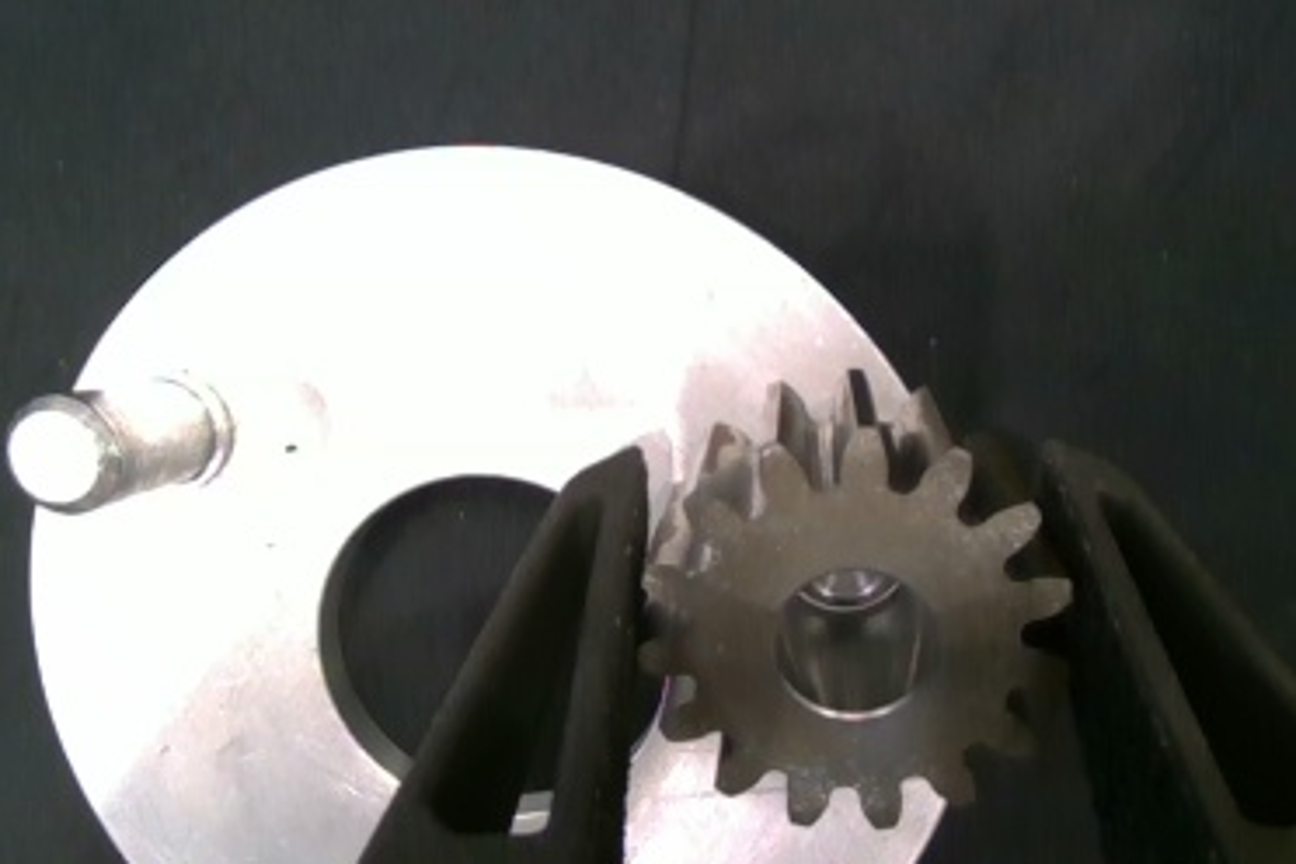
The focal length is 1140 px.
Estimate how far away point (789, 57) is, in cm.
14.9
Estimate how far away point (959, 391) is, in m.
0.157
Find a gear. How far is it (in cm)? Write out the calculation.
Location: (799, 548)
Edges: (800, 824), (900, 411)
Apparent span = √((900 - 800)² + (824 - 411)²) = 425 px
Physical span ≈ 4.1 cm
Depth = focal length · physical span / apparent span = 1140 · 4.1 / 425 = 11.0 cm
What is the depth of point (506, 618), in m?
0.093
